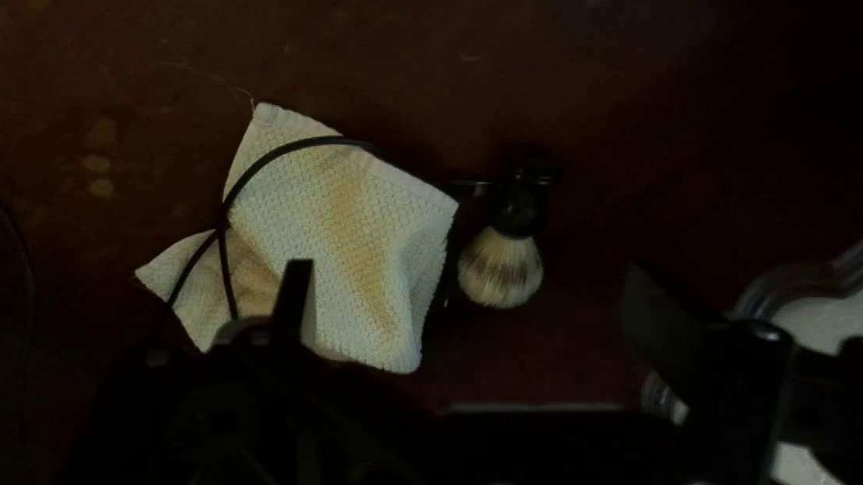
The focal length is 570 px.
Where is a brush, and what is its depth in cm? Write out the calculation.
Position in the image: (499, 258)
Endpoints: (496, 307), (510, 173)
Apparent span = sqrt((510 - 496)^2 + (307 - 173)^2) = 135 px
Real span ≈ 8.9 cm
Depth = focal length * real span / apparent span = 570 * 8.9 / 135 = 37.6 cm
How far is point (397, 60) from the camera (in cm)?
31.8
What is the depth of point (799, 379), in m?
0.111
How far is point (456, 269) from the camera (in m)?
0.408
